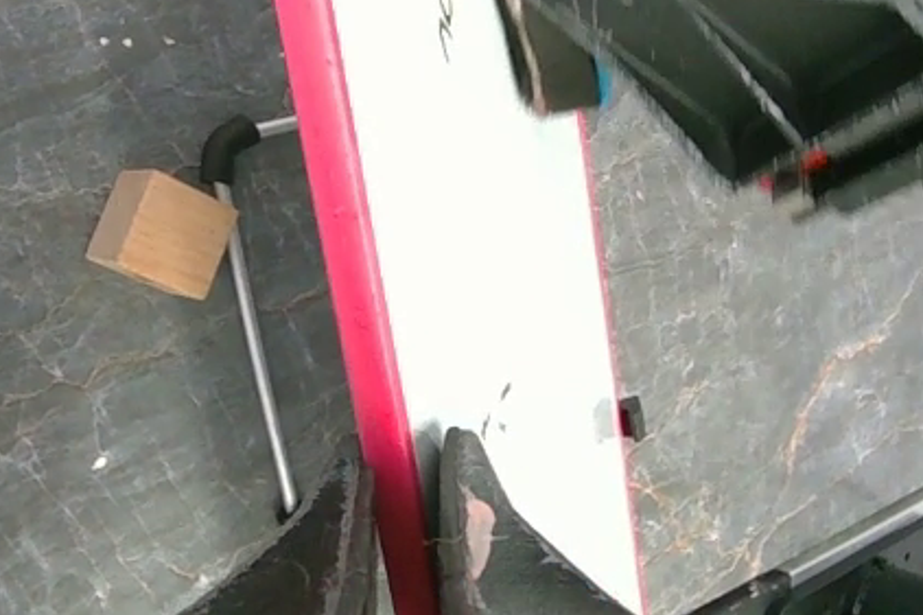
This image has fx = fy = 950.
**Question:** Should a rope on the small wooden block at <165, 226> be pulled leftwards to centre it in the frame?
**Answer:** no

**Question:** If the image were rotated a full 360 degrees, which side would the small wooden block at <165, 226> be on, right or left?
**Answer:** left

